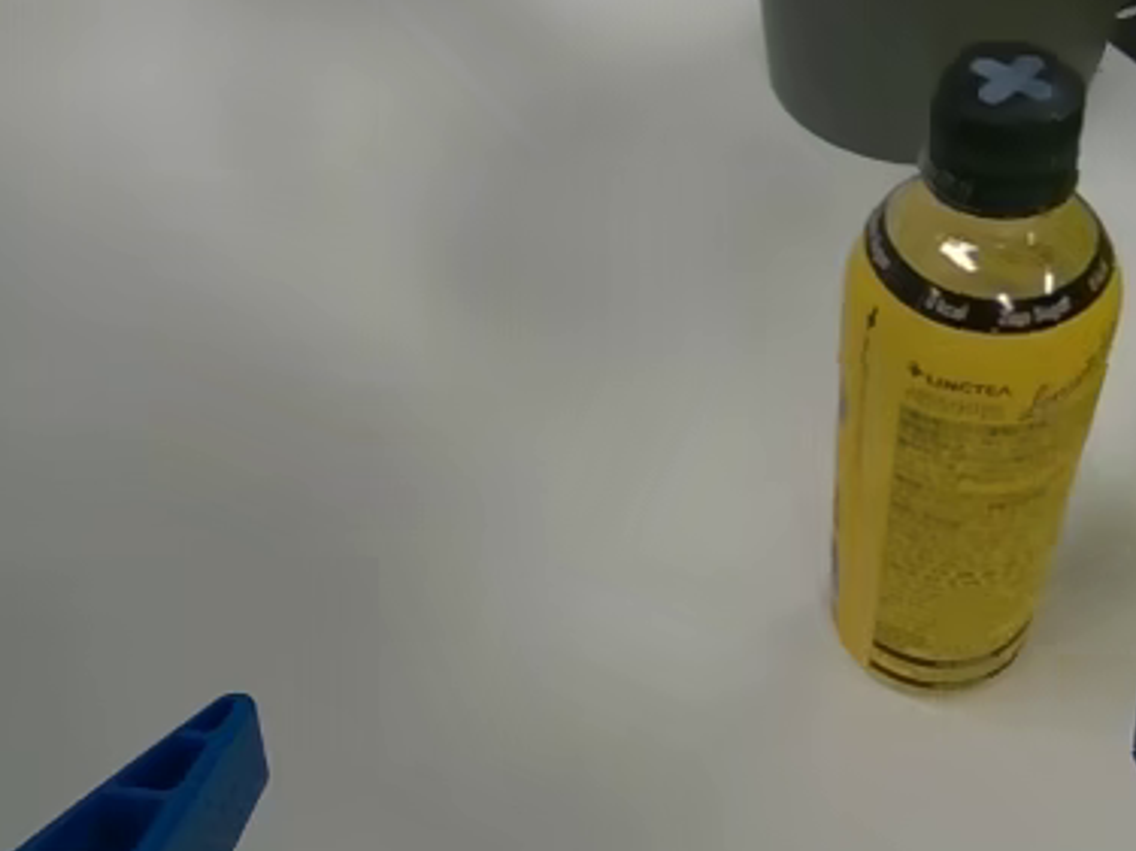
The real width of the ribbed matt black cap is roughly 0.029m.
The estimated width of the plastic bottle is 0.058m.
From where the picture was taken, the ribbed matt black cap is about 0.227m away.
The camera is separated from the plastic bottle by 0.249m.
